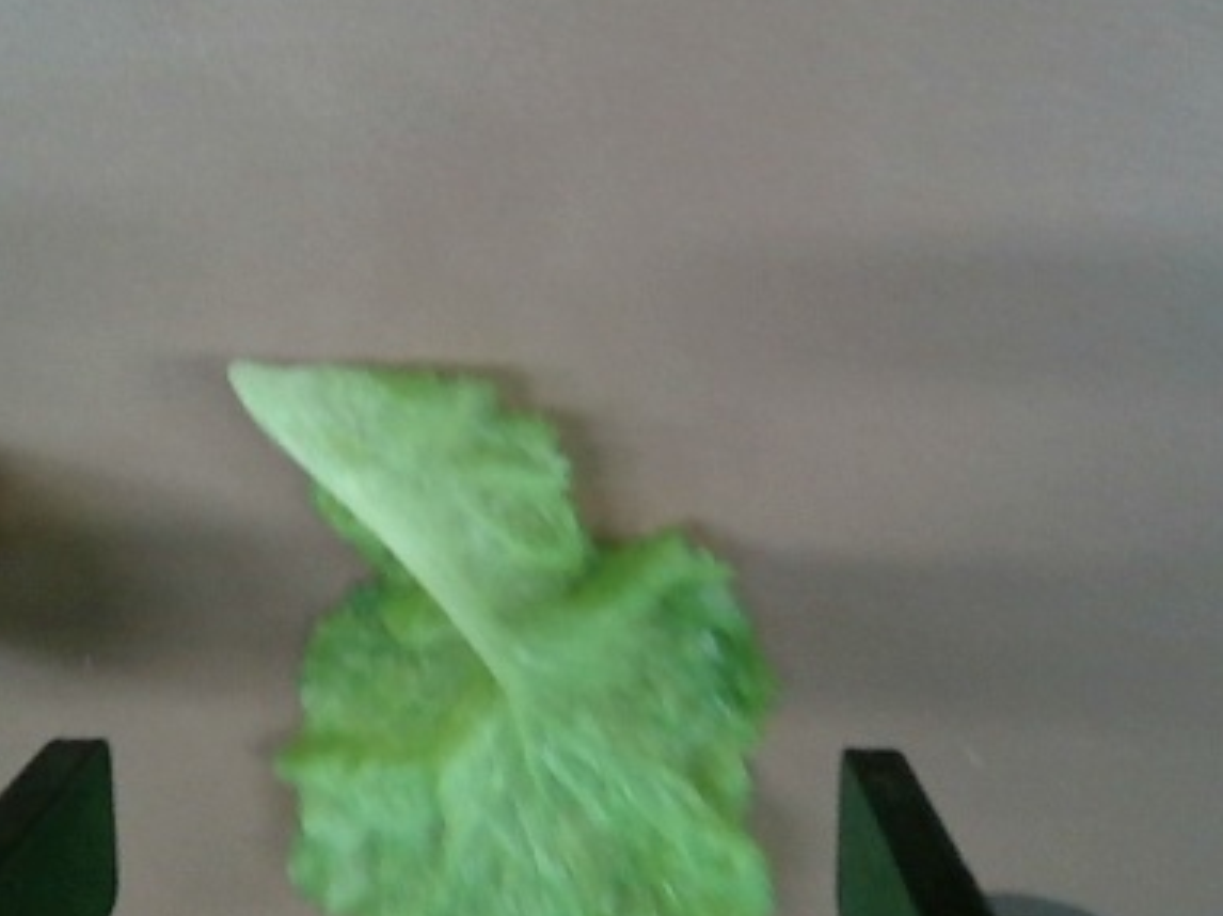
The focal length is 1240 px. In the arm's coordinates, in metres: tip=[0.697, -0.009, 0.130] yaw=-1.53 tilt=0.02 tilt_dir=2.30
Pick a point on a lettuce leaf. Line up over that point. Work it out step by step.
Lettuce leaf: pixel (497, 690)
Spot straight below the gripper: (520, 548)
Error right in the picture ≈ -0.006 m
Error up in the picture ≈ -0.034 m
Picture right, in the arm's axes = (cos(yaw), sin(yaw)) = (cos(-1.53), sin(-1.53)) = (0.041, -0.999)
Picture up, in the arm's axes = (-sin(yaw), cos(yaw)) = (0.999, 0.041)
Move = error right × picture right + error up × picture up = -0.006 × (0.041, -0.999) + (-0.034) × (0.999, 0.041) = (-0.034, 0.005) m
Target = tip + move = (0.697, -0.009) + (-0.034, 0.005) = (0.663, -0.004) m
Length of the move = √((-0.034)² + 0.005²) = 0.034 m
Lined up before the move (within 0.02 m)? 0.034 ≥ 0.02, so no
